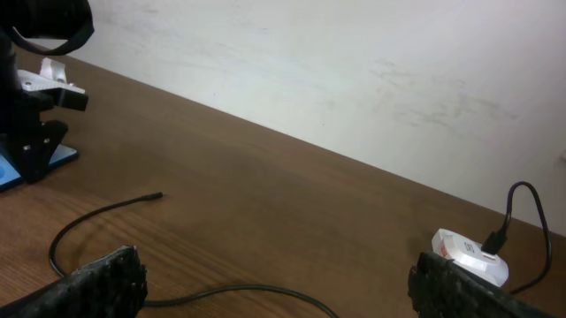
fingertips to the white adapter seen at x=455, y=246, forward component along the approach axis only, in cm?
That'd be 19.0 cm.
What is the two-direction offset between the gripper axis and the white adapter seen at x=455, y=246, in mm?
It's 203 mm to the right and 162 mm down in the gripper's frame.
